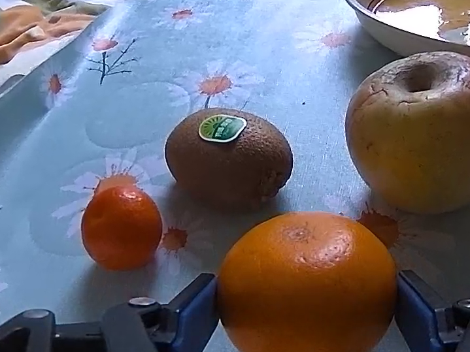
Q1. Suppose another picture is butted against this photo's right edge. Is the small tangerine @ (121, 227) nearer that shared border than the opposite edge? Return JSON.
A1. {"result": "no"}

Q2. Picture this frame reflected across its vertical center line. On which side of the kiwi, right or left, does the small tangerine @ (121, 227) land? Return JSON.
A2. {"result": "right"}

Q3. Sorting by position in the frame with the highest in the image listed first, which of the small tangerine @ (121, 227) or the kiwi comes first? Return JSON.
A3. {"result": "the kiwi"}

